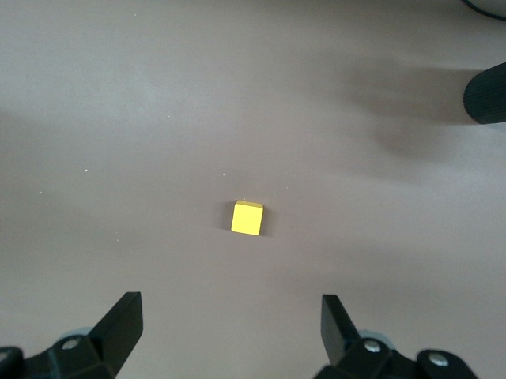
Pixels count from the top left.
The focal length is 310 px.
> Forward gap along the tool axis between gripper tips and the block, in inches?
14.6 inches
